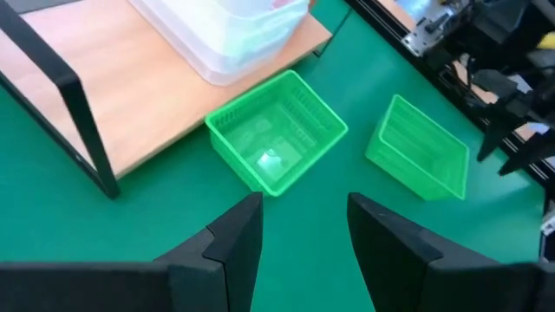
- the green basket at pixel <413, 148> side relative to gripper (left/right): right
- the green basket at pixel <413, 148> approach depth from the jaw tips: 14.5 inches
